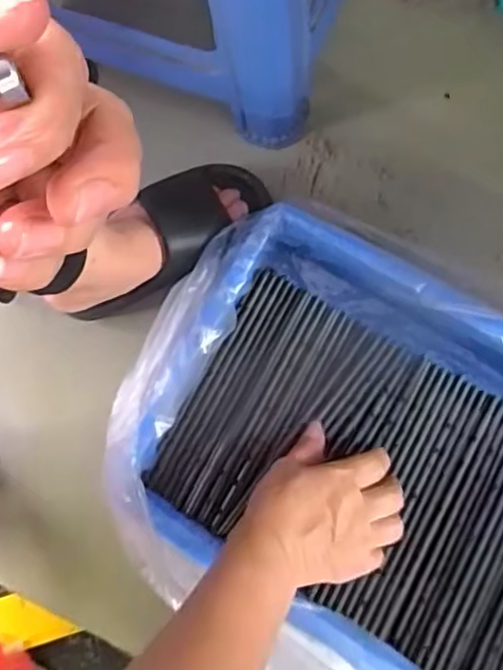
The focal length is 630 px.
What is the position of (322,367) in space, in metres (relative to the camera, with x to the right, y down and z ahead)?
(0.069, 0.024, 0.635)

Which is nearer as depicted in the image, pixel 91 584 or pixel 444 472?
pixel 444 472

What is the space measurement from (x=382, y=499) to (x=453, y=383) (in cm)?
13.9

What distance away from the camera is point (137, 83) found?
71.5 cm

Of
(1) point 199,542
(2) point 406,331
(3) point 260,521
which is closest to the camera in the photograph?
(3) point 260,521

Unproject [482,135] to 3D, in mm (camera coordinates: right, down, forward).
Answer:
(275, -237, 711)

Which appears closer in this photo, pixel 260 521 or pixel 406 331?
pixel 260 521

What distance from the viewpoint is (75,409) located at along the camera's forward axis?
28.37 inches

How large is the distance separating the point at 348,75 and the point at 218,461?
469mm

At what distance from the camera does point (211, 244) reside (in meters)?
0.641

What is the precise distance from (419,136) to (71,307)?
445 millimetres

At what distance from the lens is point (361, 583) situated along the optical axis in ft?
2.036

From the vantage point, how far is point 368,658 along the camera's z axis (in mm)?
599

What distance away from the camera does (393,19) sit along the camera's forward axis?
0.739m

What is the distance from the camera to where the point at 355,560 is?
0.549 metres

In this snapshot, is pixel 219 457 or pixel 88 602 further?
pixel 88 602

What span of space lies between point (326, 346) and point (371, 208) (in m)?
0.188

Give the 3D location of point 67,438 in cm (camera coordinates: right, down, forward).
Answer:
(-19.3, 9.8, 71.9)

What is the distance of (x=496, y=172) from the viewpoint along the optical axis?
705 millimetres

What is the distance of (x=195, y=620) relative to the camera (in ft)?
1.408

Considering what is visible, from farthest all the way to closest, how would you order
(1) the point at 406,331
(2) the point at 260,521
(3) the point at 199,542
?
(1) the point at 406,331
(3) the point at 199,542
(2) the point at 260,521

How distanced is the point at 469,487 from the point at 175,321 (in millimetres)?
307

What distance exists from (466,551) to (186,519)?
247 mm
